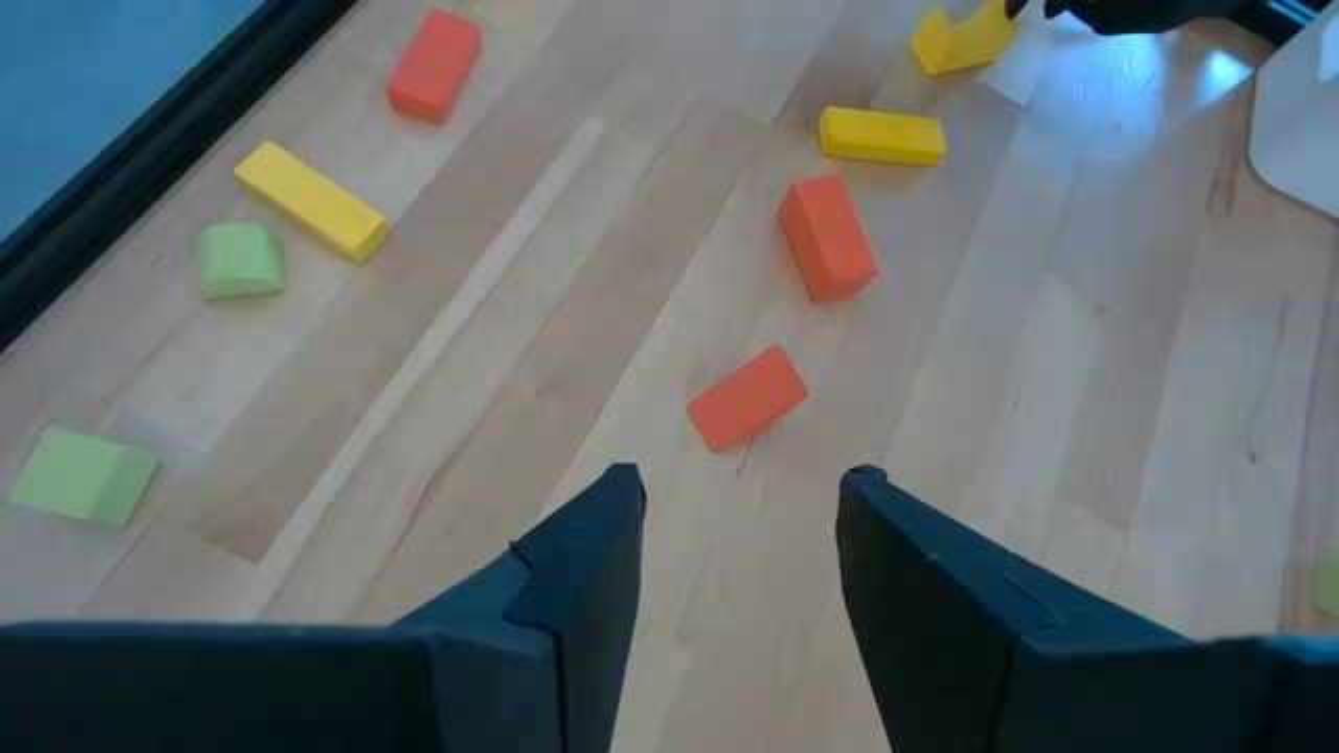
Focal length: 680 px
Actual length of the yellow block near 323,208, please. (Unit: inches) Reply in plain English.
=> The length of the yellow block near 323,208 is about 3.0 inches.
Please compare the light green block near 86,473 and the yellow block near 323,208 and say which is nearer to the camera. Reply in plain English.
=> The nearer to the camera, of the light green block near 86,473 and the yellow block near 323,208, is the light green block.
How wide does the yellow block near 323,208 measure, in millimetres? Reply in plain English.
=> A grasp on the yellow block near 323,208 requires a jaw opening of about 26 millimetres.
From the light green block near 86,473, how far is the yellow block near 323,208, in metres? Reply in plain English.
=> The Euclidean distance from the light green block near 86,473 to the yellow block near 323,208 measures 0.150 metres.
